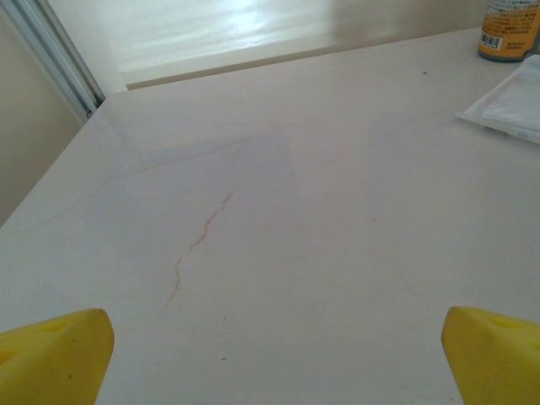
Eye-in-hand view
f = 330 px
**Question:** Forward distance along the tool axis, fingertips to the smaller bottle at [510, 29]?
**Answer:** Estimated 244 mm.

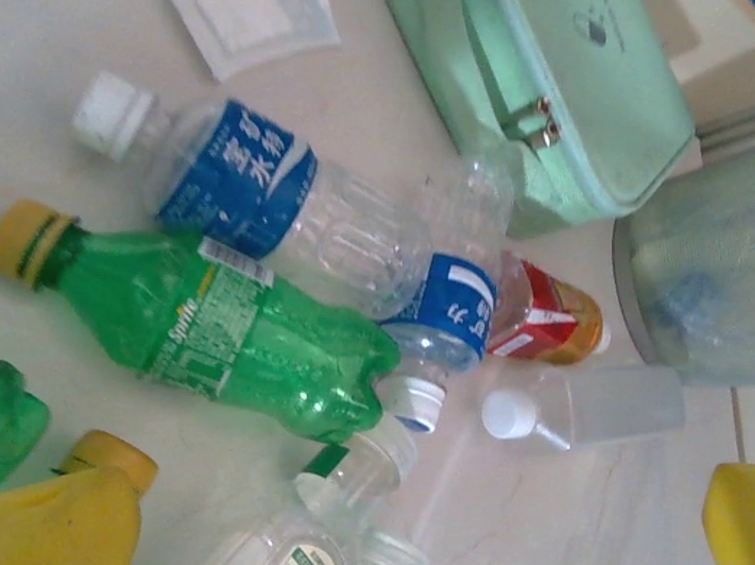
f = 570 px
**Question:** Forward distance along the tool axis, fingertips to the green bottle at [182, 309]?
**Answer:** Estimated 112 mm.

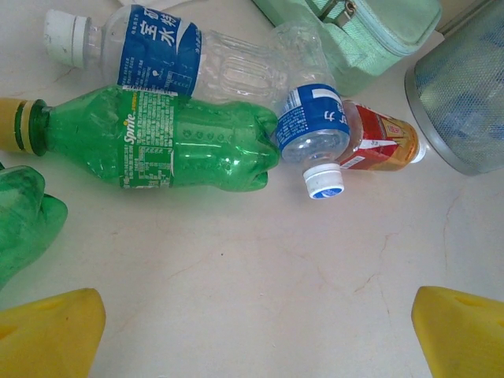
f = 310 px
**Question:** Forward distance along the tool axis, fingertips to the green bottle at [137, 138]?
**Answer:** Estimated 92 mm.

